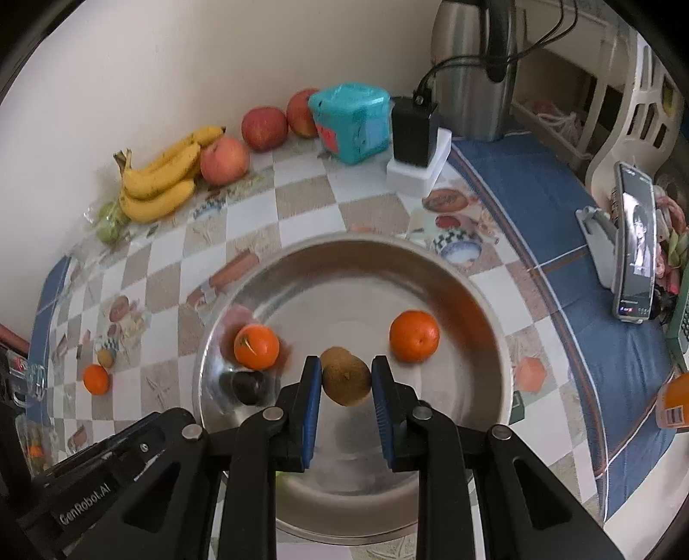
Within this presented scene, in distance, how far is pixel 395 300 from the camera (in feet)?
0.702

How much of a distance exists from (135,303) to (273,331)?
220 millimetres

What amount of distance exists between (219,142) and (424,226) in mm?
291

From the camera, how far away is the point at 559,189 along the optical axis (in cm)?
24.2

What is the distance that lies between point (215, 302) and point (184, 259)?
8.9 centimetres

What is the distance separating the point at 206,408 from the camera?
0.173 metres

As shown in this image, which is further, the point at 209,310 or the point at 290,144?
the point at 290,144

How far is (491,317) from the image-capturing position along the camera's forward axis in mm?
164

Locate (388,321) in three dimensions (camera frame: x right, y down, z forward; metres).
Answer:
(0.036, 0.020, 0.209)

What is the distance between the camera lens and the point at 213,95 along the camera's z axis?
305 mm

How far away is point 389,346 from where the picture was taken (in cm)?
20.1

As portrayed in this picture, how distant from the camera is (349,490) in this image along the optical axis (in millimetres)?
157

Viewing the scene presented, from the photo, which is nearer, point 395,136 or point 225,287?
point 395,136

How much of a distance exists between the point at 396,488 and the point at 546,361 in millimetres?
158

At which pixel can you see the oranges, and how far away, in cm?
(256, 347), 18.7 cm

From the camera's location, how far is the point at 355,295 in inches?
8.75

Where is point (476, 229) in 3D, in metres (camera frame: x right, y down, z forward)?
(0.132, -0.067, 0.234)

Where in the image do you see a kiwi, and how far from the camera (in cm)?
(346, 381), 12.1 cm

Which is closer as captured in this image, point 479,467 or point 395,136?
point 479,467
